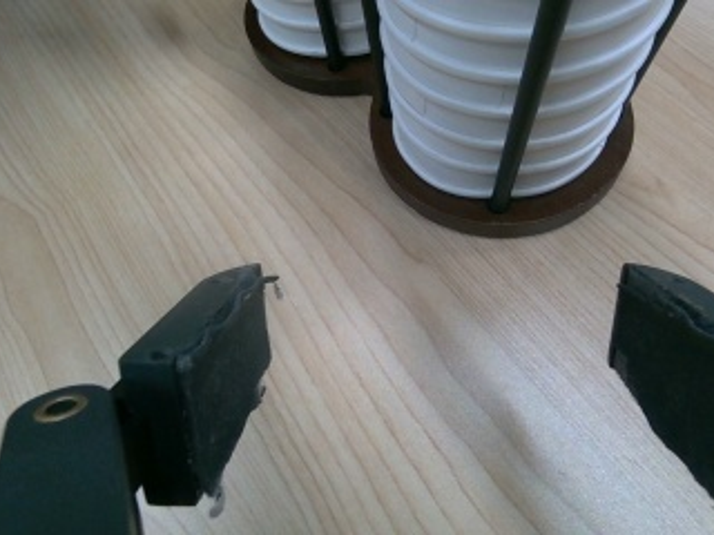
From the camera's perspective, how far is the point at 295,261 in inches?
7.66

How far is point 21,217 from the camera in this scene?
0.228 meters

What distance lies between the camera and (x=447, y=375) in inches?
6.52

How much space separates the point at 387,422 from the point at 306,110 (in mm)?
146

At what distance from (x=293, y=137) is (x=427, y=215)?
0.076m

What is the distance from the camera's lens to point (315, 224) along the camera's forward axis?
0.201 meters

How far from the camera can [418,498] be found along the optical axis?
151mm

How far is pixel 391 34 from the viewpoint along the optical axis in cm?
14.7

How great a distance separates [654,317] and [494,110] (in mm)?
79

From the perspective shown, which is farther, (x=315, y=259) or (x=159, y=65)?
(x=159, y=65)

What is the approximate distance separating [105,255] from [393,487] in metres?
0.149

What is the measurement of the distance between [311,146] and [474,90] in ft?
0.329

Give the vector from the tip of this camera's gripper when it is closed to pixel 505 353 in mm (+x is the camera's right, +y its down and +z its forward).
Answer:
(33, 24, 54)

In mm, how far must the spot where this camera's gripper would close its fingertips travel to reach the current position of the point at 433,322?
65

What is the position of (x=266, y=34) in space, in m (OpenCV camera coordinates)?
(-0.042, -0.111, 0.234)

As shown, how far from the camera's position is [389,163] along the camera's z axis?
19.5 cm

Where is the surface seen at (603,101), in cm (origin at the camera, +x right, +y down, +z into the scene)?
(7.5, -5.0, 14.0)

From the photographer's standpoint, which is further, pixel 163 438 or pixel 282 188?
pixel 282 188

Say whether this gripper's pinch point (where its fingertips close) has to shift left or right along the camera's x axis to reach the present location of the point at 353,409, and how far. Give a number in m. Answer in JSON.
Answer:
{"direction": "left", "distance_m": 0.020}

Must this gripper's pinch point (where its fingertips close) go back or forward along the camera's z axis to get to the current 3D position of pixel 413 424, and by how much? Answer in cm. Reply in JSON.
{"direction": "forward", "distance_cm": 4.9}

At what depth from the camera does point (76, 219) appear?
22.2 cm

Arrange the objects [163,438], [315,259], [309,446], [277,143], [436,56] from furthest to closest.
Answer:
[277,143] > [315,259] > [309,446] > [436,56] > [163,438]

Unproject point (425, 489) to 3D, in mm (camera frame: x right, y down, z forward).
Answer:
(22, 70, 151)

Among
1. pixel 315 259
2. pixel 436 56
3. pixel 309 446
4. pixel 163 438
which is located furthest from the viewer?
pixel 315 259

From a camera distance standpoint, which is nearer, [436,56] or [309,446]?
[436,56]

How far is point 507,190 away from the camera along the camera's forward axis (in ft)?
0.529

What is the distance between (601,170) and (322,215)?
0.363 feet
